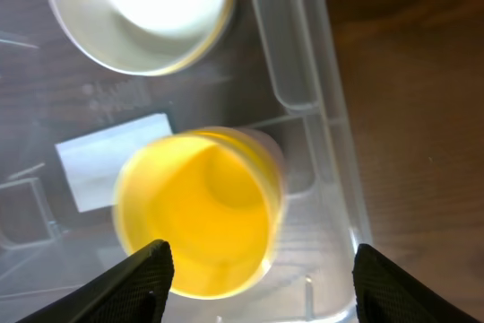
What's the planar correction from the current tool axis to the white bowl at (137, 44)? (in centimeters) Use a full sentence.
In the plane normal to the approach direction, the tool must move to align with the white bowl at (137, 44) by 9.0 centimeters left and 6.0 centimeters up.

What is the two-direction offset between the gripper axis and the container at (51, 98)? (in centimeters) Use a full sentence.
The horizontal and vertical correction to target the container at (51, 98) is 19.5 centimeters left and 1.2 centimeters up.

How far ahead of the fingertips is the white bowl at (137, 44), measured along the gripper's pointing direction? (in centimeters) Use a full sentence.
Only counting the approach direction, the white bowl at (137, 44) is forward of the fingertip plane by 15.6 centimeters.

